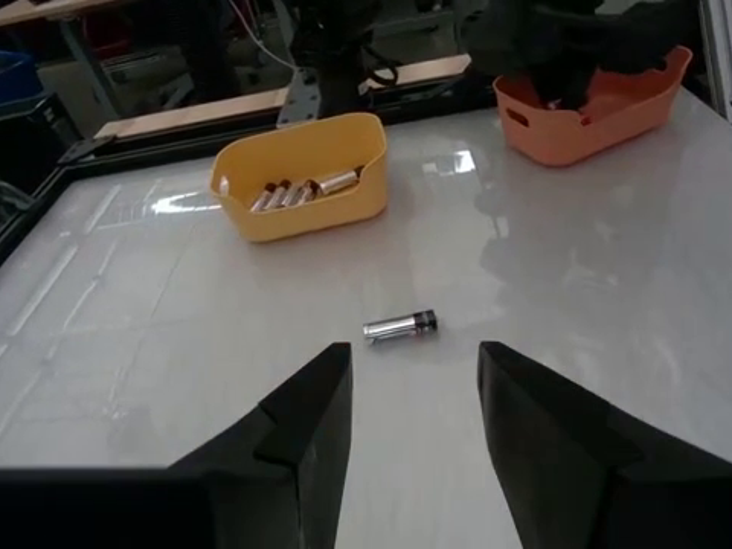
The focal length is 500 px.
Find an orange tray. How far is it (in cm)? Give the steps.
Location: (557, 136)
Edges: (502, 126), (674, 98)
Size in the image = √((674 - 502)² + (126 - 98)²) = 174 px
True size ≈ 14.6 cm
Depth = focal length × true size / size in the image = 500 × 14.6 / 174 = 42.0 cm
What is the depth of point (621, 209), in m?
0.38
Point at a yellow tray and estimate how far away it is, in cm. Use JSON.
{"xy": [317, 150], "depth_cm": 47.4}
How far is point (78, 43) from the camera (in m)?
2.84
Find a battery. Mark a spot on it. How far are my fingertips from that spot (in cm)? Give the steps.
Where the fingertips would meet: at (412, 365), depth ≈ 11.0 cm
Battery: at (415, 325), depth ≈ 32.2 cm
Ahead = object depth - fingertip depth = 32.2 - 11.0 = 21.2 cm
Right of the fingertips ≈ 2.2 cm
Down from the fingertips ≈ 1.1 cm
Total distance = √(ahead² + right² + down²) = √(21.2² + 2.2² + 1.1²) = 21.3 cm
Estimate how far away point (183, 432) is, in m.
0.31
